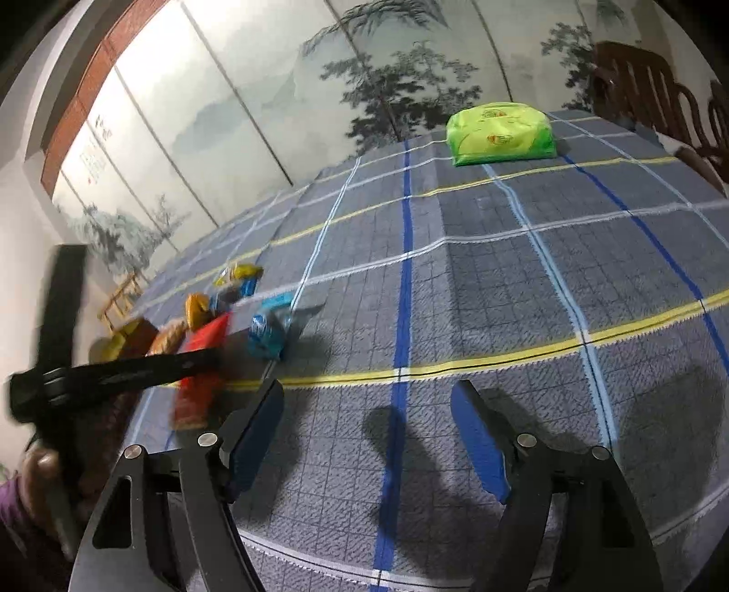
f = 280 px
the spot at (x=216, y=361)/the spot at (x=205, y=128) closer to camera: The spot at (x=216, y=361).
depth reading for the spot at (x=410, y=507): 10.0 cm.
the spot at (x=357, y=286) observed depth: 22.3 cm.
